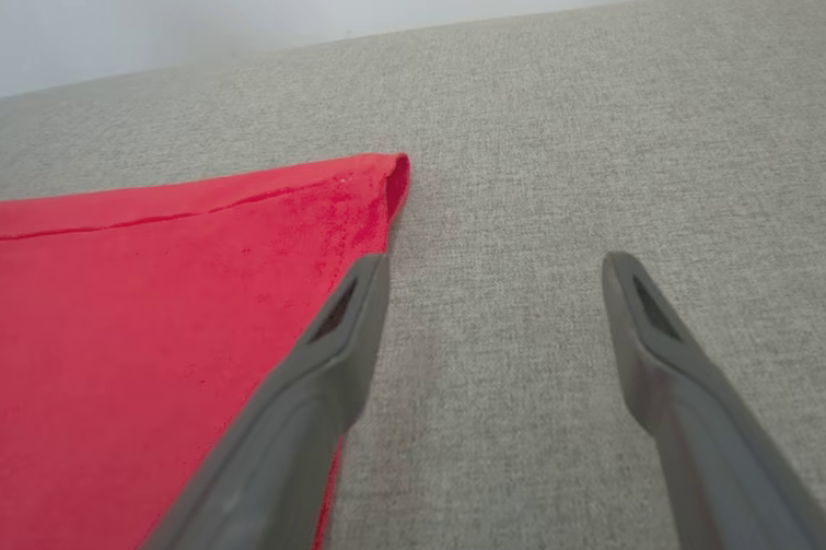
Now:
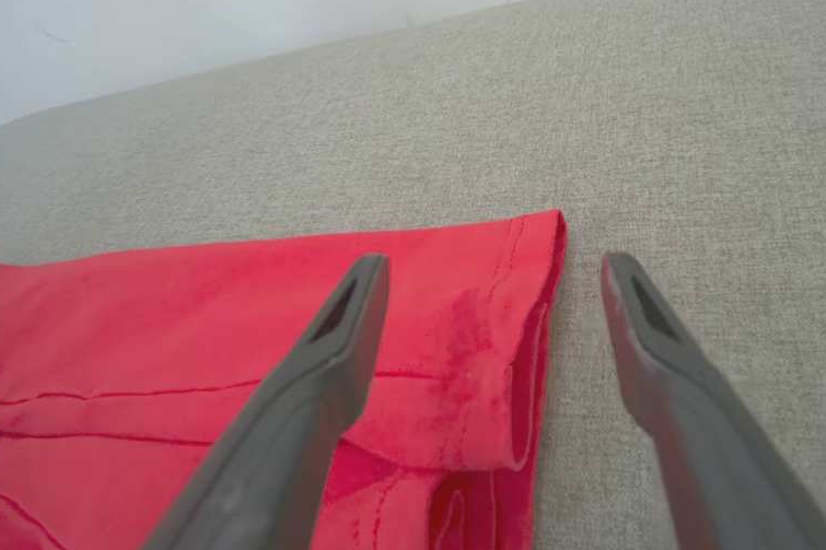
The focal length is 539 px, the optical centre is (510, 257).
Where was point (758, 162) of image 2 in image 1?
[589, 184]
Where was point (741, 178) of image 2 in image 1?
[572, 200]
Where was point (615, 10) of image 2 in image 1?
[446, 43]
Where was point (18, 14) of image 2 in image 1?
out of view
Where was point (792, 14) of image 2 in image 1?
[617, 52]
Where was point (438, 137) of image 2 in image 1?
[234, 163]
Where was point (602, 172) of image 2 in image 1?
[423, 197]
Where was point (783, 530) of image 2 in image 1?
on the gripper
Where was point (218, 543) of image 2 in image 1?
on the gripper
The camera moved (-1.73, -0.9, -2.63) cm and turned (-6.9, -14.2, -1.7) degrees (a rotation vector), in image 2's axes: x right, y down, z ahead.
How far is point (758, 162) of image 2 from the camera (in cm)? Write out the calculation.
Same point in image 1: (589, 184)
Lens distortion: small
Corrected for the turn = (589, 184) rotated by (6.9, 14.2, 1.7) degrees = (741, 113)
Parallax in y = 113 − 162 = -49 px
Pixels from centre = 113 − 257 = -144 px
Depth = (focal length × move down − pixels from centre × move ahead) / parallax = (539 × (-0.9) − (-144) × (-2.63)) / (-49) = (-485.1 − 378.72) / (-49) = -863.82 / (-49) = 17.6 cm
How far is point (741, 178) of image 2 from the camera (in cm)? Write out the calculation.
Same point in image 1: (572, 200)
Lens distortion: small
Corrected for the turn = (572, 200) rotated by (6.9, 14.2, 1.7) degrees = (720, 131)
Parallax in y = 131 − 178 = -47 px
Pixels from centre = 131 − 257 = -126 px
Depth = (focal length × move down − pixels from centre × move ahead) / parallax = (539 × (-0.9) − (-126) × (-2.63)) / (-47) = (-485.1 − 331.38) / (-47) = -816.48 / (-47) = 17.4 cm
